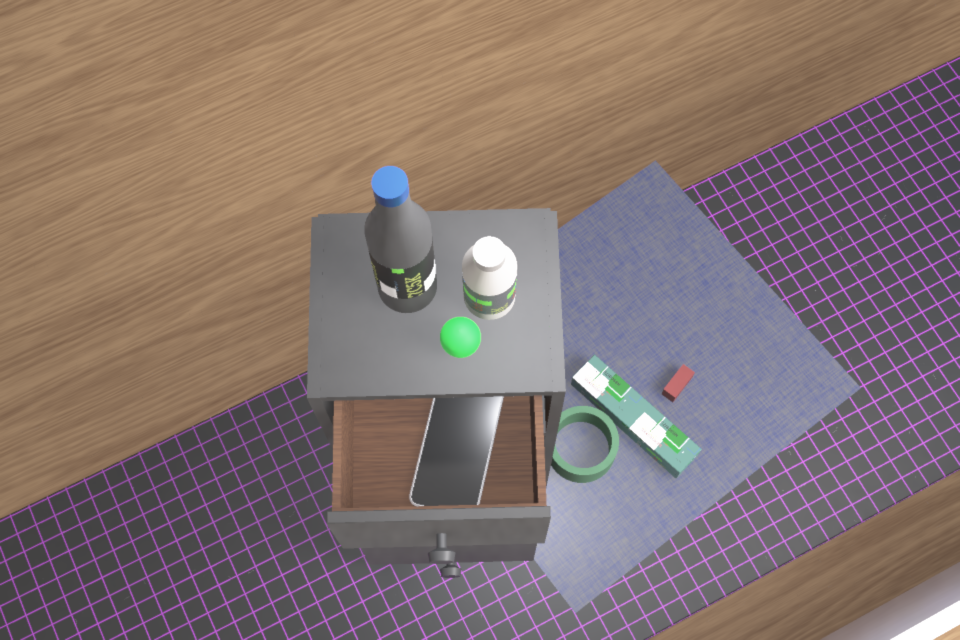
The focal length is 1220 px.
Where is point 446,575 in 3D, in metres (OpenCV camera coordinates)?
(-0.042, 0.317, 1.516)

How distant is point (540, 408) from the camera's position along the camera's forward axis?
4.024 ft

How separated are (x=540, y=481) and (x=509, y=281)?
205 millimetres

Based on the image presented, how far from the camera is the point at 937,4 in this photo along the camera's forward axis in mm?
2662

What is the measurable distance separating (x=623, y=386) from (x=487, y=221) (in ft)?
1.600

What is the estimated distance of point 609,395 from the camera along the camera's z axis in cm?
165.5

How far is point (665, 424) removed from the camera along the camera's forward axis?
1640 mm

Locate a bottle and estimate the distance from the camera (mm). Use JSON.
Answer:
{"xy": [489, 278], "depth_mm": 1132}

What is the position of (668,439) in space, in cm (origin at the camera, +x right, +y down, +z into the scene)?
(25.2, 16.0, 163.3)

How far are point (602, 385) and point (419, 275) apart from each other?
0.582m

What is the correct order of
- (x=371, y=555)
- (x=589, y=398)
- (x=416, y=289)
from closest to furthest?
(x=416, y=289) < (x=371, y=555) < (x=589, y=398)

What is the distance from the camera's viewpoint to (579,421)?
1678 millimetres

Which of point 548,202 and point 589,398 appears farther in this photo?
point 548,202

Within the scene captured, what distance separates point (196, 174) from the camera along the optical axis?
2535 millimetres

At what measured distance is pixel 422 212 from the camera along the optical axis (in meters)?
1.087

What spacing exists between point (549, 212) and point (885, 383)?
2.264 feet

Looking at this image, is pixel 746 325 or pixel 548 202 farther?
pixel 548 202

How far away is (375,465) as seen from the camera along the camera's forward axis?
4.341 feet
